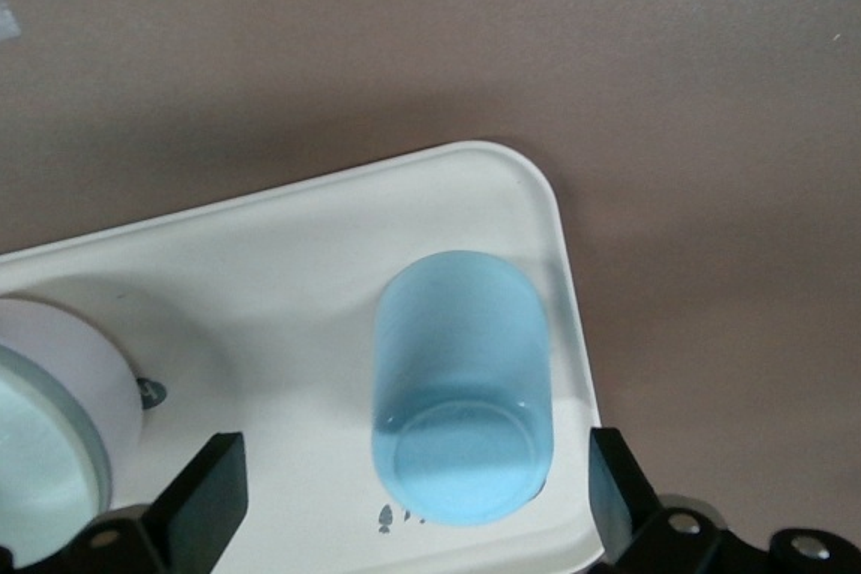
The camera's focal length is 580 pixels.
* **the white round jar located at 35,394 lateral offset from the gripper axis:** 133 millimetres to the left
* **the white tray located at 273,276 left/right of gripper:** left
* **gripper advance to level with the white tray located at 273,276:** 86 millimetres
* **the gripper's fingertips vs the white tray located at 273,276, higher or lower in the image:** lower
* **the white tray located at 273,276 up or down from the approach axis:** up
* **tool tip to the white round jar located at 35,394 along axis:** 32 millimetres
